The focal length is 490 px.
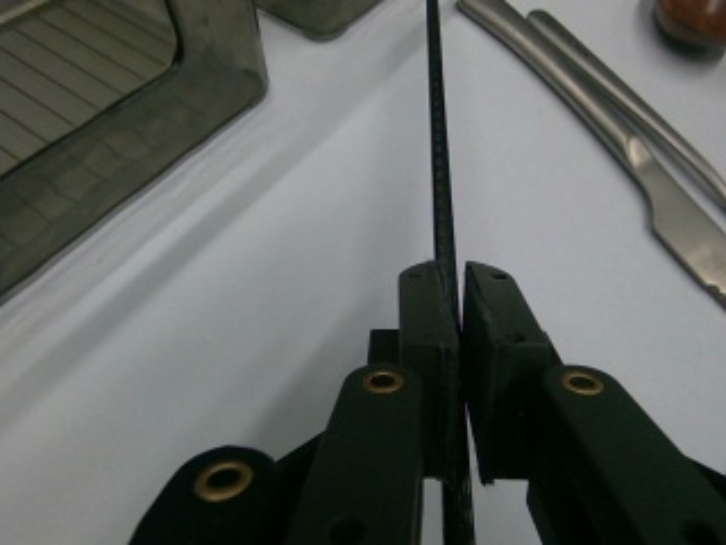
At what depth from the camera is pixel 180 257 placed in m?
0.16

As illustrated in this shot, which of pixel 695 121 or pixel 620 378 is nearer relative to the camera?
pixel 620 378

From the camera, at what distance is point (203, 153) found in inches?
7.01

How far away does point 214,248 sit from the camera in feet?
0.52

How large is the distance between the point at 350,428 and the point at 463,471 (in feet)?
0.09

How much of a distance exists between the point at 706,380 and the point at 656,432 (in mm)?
99

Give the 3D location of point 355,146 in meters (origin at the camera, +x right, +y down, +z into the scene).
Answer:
(-0.002, -0.046, 0.180)

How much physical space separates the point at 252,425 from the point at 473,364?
0.07 m

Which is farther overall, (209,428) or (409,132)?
(409,132)

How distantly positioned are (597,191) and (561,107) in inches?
1.68

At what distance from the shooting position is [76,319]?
14.7 cm

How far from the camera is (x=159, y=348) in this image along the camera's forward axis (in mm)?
142

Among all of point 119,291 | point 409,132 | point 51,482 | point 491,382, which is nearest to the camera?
point 491,382

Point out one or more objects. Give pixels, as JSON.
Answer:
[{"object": "chopstick", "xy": [443, 148]}]

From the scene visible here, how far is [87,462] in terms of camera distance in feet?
0.42

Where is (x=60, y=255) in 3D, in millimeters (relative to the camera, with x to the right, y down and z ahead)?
(-91, -5, 156)

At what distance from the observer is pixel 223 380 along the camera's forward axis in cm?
13.7

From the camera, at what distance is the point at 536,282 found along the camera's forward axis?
5.94 inches
